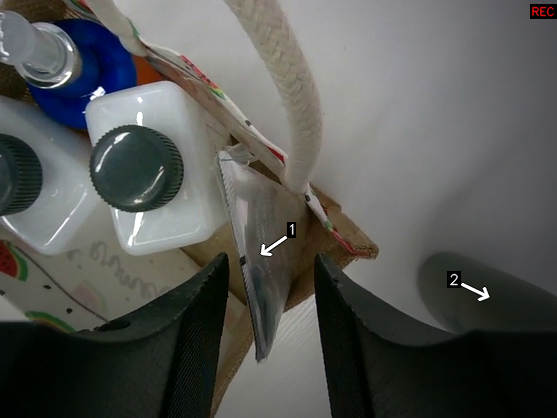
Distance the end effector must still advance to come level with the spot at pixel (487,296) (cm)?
~1.9 centimetres
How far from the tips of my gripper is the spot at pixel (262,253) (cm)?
~1.2 centimetres
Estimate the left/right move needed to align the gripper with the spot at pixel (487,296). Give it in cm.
Right 14.0 centimetres
